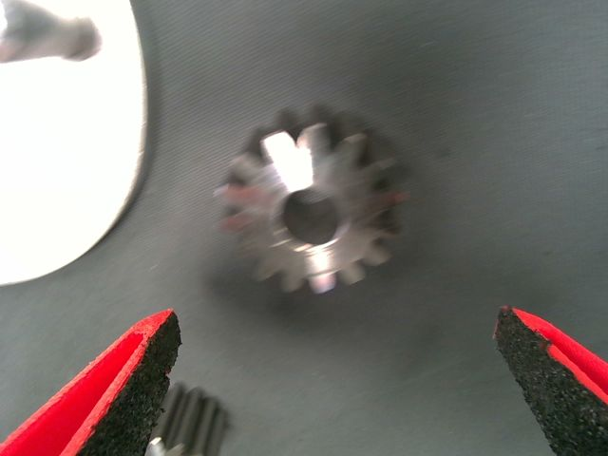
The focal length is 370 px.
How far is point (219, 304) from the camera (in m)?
0.13
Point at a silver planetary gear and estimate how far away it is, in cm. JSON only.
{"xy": [307, 201], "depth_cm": 9.9}
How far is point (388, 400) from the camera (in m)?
0.15
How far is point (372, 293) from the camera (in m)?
0.13
